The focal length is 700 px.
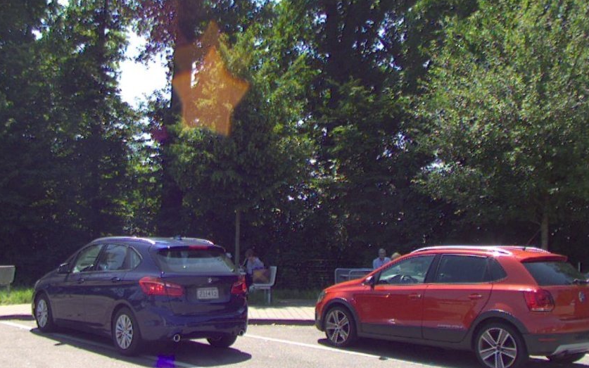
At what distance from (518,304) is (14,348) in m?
6.41

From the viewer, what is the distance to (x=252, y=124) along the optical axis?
18.5m

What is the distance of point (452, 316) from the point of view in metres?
9.30

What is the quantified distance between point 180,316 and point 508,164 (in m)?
12.4

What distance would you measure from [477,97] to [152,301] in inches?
535

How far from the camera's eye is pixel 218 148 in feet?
59.0

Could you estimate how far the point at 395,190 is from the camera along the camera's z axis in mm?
25310

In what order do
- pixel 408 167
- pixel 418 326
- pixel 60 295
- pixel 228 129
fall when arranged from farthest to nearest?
pixel 408 167 > pixel 228 129 > pixel 60 295 > pixel 418 326

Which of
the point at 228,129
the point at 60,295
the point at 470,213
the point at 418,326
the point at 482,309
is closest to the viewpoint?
the point at 482,309

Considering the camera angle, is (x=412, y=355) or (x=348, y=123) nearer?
(x=412, y=355)

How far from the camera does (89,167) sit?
2680 centimetres

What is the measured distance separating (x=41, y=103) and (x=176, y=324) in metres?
21.1

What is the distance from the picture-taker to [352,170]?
89.9ft

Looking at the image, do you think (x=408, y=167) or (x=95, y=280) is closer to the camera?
(x=95, y=280)

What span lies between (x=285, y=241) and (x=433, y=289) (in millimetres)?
17081

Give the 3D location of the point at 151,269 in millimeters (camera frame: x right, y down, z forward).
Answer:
(-1833, 1054, 8808)

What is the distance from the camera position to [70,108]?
1000 inches

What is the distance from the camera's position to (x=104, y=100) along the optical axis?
25731 millimetres

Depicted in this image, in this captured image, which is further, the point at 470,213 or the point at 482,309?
the point at 470,213

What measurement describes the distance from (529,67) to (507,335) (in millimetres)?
12859

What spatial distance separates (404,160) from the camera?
25482mm

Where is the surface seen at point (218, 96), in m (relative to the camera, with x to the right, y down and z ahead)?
(-2.05, -2.24, 18.78)

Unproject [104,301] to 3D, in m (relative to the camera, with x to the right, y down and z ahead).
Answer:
(-2.65, 1.57, 9.42)
